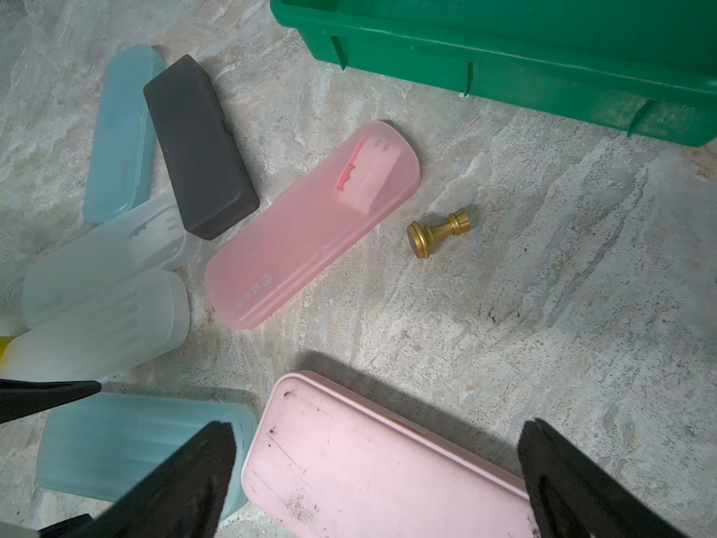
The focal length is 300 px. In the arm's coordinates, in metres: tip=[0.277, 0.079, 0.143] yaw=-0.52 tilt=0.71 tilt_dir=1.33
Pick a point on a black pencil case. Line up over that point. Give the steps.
Black pencil case: pixel (198, 145)
Where the gripper would land: (414, 380)
Error right in the image ≈ -0.200 m
Error up in the image ≈ 0.199 m
Image right, in the arm's axes = (cos(yaw), sin(yaw)) = (cos(-0.52), sin(-0.52)) = (0.868, -0.497)
Image up, in the arm's axes = (-sin(yaw), cos(yaw)) = (0.497, 0.868)
Move = error right × image right + error up × image up = -0.200 × (0.868, -0.497) + 0.199 × (0.497, 0.868) = (-0.075, 0.272) m
Target = tip + move = (0.277, 0.079) + (-0.075, 0.272) = (0.202, 0.351) m
Distance to move = √((-0.075)² + 0.272²) = 0.282 m
Lined up before the move (within 0.02 m)? 0.282 ≥ 0.02, so no
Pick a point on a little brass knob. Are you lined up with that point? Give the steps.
Little brass knob: pixel (439, 233)
Where the gripper would land: (414, 380)
Error right in the image ≈ 0.023 m
Error up in the image ≈ 0.101 m
Image right, in the arm's axes = (cos(yaw), sin(yaw)) = (cos(-0.52), sin(-0.52)) = (0.868, -0.497)
Image up, in the arm's axes = (-sin(yaw), cos(yaw)) = (0.497, 0.868)
Move = error right × image right + error up × image up = 0.023 × (0.868, -0.497) + 0.101 × (0.497, 0.868) = (0.070, 0.076) m
Target = tip + move = (0.277, 0.079) + (0.070, 0.076) = (0.347, 0.155) m
Distance to move = √(0.070² + 0.076²) = 0.103 m
Lined up (within 0.02 m)? 0.103 ≥ 0.02, so no
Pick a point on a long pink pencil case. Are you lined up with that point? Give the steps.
Long pink pencil case: pixel (310, 228)
Where the gripper would land: (414, 380)
Error right in the image ≈ -0.082 m
Error up in the image ≈ 0.112 m
Image right, in the arm's axes = (cos(yaw), sin(yaw)) = (cos(-0.52), sin(-0.52)) = (0.868, -0.497)
Image up, in the arm's axes = (-sin(yaw), cos(yaw)) = (0.497, 0.868)
Move = error right × image right + error up × image up = -0.082 × (0.868, -0.497) + 0.112 × (0.497, 0.868) = (-0.016, 0.138) m
Target = tip + move = (0.277, 0.079) + (-0.016, 0.138) = (0.261, 0.217) m
Distance to move = √((-0.016)² + 0.138²) = 0.139 m
Lined up (within 0.02 m)? 0.139 ≥ 0.02, so no
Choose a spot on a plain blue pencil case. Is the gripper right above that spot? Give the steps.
Plain blue pencil case: pixel (120, 135)
Where the gripper would land: (414, 380)
Error right in the image ≈ -0.323 m
Error up in the image ≈ 0.236 m
Image right, in the arm's axes = (cos(yaw), sin(yaw)) = (cos(-0.52), sin(-0.52)) = (0.868, -0.497)
Image up, in the arm's axes = (-sin(yaw), cos(yaw)) = (0.497, 0.868)
Move = error right × image right + error up × image up = -0.323 × (0.868, -0.497) + 0.236 × (0.497, 0.868) = (-0.163, 0.365) m
Target = tip + move = (0.277, 0.079) + (-0.163, 0.365) = (0.114, 0.444) m
Distance to move = √((-0.163)² + 0.365²) = 0.400 m
Lined up (within 0.02 m)? 0.400 ≥ 0.02, so no
